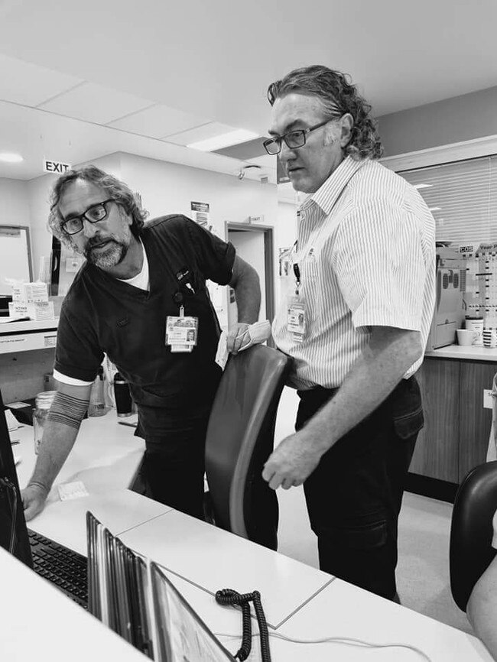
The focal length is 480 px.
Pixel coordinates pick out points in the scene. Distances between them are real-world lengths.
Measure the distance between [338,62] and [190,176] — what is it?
11.1ft

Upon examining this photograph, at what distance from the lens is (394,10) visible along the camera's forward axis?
7.54 feet

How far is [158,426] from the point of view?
170 cm

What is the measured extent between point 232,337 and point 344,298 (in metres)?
0.38

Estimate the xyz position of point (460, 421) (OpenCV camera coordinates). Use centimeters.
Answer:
(130, 55, 295)

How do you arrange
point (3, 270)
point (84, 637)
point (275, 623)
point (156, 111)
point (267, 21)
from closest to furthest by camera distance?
point (84, 637) → point (275, 623) → point (267, 21) → point (156, 111) → point (3, 270)

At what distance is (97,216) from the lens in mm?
1617

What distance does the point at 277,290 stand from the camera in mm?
7441

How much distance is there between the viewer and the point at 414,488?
10.5 feet

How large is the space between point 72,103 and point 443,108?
9.48 ft

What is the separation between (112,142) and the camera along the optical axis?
501 cm

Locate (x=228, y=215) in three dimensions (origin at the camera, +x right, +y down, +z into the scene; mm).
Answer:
(-275, -1562, 6559)

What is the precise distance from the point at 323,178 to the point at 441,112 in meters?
2.66

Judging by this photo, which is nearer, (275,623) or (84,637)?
(84,637)

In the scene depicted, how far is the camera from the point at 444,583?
7.30 feet

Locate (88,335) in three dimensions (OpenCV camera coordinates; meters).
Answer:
(-0.54, 0.01, 1.64)

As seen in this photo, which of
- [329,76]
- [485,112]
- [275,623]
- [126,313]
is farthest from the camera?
[485,112]

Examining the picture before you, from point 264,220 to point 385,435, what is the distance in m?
6.10

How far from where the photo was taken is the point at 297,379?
1370mm

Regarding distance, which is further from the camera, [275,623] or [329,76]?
[329,76]

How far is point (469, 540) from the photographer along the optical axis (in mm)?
1079

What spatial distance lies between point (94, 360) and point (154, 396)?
0.24 meters

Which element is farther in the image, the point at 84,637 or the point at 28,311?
the point at 28,311
